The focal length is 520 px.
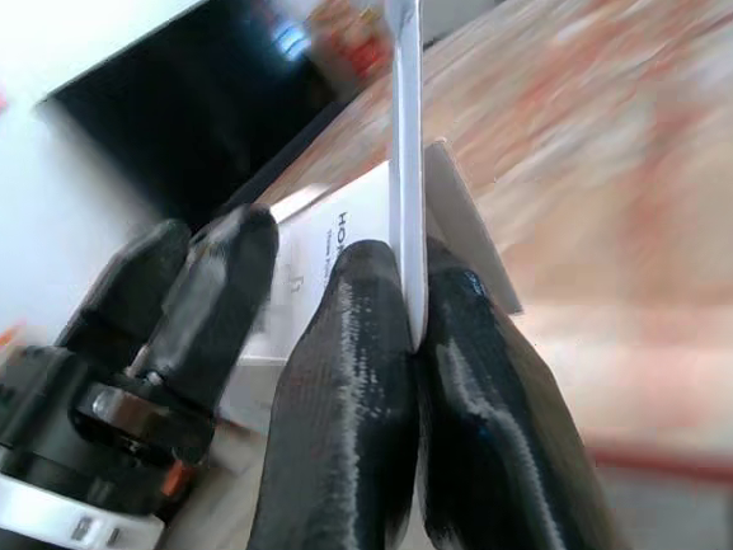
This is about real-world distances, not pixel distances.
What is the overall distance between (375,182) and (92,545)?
0.133 metres

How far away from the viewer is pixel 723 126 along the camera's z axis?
0.287 metres

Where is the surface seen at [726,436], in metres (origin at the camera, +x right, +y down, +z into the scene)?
(0.114, 0.051, 0.161)

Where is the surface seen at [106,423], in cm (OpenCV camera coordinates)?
(-7.8, 4.5, 15.5)

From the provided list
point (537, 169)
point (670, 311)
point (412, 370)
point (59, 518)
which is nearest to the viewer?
point (412, 370)

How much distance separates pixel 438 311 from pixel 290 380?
0.069 feet

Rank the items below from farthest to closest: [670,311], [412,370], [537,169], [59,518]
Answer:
[537,169], [670,311], [59,518], [412,370]

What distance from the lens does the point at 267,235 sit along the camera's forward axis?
0.183 metres

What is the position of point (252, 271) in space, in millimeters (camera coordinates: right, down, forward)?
(-39, -1, 175)

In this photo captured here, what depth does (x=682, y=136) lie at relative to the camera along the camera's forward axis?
0.999 ft

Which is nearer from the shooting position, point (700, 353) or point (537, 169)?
point (700, 353)

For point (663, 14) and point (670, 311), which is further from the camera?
point (663, 14)

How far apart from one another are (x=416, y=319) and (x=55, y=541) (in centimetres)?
14.0

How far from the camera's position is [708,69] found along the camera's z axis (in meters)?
0.347

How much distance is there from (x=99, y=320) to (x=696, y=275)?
0.777ft

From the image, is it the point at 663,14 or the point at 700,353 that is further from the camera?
the point at 663,14

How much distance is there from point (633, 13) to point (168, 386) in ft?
1.827

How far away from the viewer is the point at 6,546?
0.143 metres

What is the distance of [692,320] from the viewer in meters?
0.201

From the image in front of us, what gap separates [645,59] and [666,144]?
14.6 cm

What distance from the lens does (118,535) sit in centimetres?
15.6

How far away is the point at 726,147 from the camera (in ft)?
0.892

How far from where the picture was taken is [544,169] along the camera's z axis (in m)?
0.375
